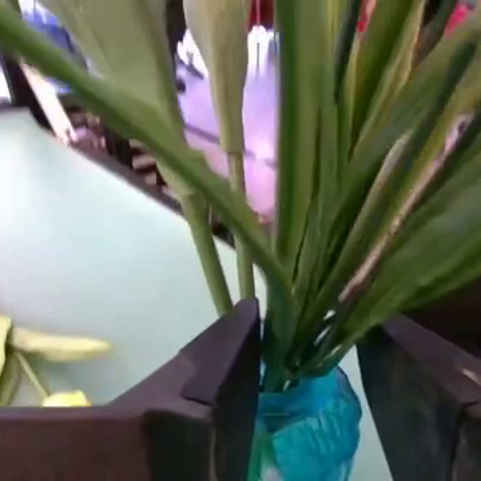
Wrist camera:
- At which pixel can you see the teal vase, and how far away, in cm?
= (306, 426), 10.7 cm
